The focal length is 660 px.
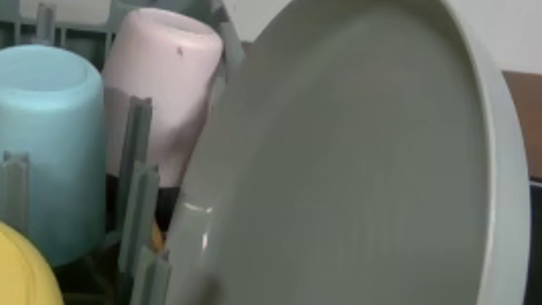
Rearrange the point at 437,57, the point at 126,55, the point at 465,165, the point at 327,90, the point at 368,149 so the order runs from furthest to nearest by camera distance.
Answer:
the point at 126,55, the point at 327,90, the point at 368,149, the point at 437,57, the point at 465,165

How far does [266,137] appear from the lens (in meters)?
0.272

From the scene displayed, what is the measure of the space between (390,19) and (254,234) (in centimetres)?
10.4

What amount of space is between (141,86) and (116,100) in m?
0.017

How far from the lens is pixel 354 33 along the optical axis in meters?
0.225

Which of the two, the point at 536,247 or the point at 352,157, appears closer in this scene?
the point at 352,157

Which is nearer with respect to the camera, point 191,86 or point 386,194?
point 386,194

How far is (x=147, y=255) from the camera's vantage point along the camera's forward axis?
230 millimetres

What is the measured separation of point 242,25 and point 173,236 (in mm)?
376

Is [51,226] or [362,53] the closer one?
[362,53]

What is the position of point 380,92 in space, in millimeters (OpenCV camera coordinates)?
(33, -19, 208)

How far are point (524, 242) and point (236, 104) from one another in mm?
164

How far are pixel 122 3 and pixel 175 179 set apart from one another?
148 mm

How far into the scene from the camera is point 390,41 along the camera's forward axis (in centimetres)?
20.6

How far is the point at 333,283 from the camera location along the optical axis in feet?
0.695

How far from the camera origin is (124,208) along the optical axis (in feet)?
1.087

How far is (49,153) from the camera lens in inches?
10.48

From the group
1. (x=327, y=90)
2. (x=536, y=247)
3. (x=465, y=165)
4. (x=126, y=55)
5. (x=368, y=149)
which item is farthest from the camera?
(x=536, y=247)

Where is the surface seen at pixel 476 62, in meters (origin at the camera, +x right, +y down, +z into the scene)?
(0.044, -0.020, 0.151)

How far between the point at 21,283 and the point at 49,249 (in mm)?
101

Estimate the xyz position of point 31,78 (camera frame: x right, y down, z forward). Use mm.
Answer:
(-102, -31, 269)

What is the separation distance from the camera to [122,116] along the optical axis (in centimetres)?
34.6

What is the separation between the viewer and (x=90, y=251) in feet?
1.028
